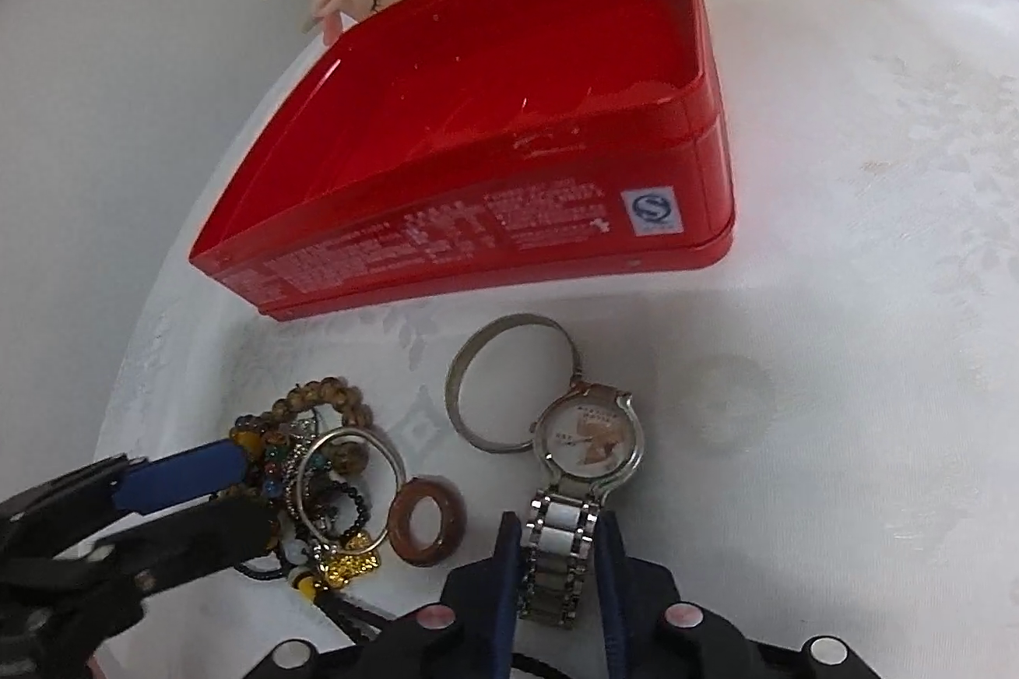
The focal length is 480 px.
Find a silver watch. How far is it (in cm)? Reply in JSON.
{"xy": [589, 436], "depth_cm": 12.4}
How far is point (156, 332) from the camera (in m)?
0.35
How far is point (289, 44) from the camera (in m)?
0.54
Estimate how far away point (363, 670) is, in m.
0.06
